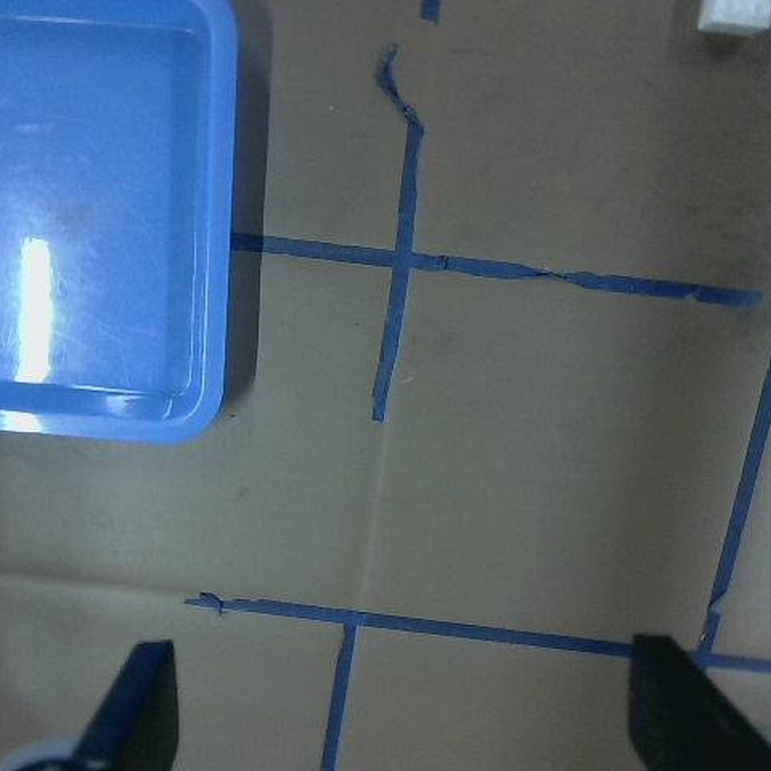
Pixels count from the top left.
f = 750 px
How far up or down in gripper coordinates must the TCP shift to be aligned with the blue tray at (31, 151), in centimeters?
up by 16 cm
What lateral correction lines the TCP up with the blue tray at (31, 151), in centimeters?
left by 20 cm
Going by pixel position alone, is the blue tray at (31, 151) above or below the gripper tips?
above
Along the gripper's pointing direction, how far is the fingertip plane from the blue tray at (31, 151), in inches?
12 in
